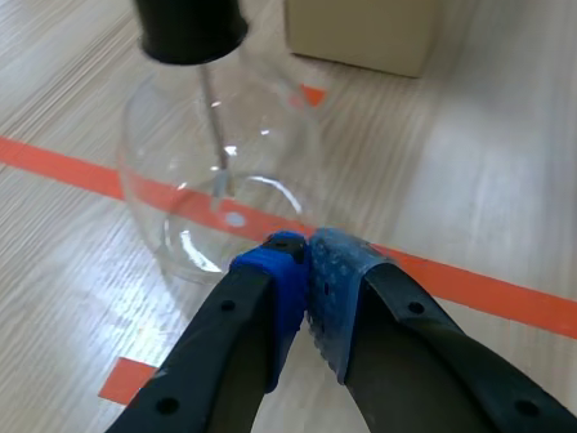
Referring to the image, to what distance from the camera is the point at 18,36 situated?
41.8cm

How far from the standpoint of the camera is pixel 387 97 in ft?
1.125

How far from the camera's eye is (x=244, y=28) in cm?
18.3

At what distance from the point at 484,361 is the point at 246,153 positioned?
143 mm

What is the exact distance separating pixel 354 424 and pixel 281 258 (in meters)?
0.125

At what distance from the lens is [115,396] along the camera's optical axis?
8.50 inches

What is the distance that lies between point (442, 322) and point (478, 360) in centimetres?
1.2

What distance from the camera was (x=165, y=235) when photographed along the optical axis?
0.726 ft

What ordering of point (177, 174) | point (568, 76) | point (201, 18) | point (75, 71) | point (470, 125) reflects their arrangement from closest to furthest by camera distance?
point (201, 18)
point (177, 174)
point (470, 125)
point (568, 76)
point (75, 71)

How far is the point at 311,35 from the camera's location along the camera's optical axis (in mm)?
360

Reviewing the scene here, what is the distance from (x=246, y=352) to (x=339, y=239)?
0.134ft

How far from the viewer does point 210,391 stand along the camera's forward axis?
0.070 m

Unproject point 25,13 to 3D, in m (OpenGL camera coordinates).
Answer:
(-0.235, 0.181, -0.443)

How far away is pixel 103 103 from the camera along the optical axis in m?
0.351

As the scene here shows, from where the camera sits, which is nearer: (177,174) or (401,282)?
(401,282)

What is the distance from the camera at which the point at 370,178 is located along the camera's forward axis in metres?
0.295

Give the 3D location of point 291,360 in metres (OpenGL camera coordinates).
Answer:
(0.001, -0.064, -0.224)

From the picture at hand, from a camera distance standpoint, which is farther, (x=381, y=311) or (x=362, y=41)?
(x=362, y=41)

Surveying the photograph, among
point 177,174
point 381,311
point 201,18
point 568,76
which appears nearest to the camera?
point 381,311

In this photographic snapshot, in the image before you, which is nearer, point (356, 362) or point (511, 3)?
point (356, 362)

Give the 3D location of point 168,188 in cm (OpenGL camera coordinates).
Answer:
(-5.0, 1.1, -20.8)

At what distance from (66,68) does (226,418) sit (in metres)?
0.376

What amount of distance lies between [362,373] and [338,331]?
0.011m
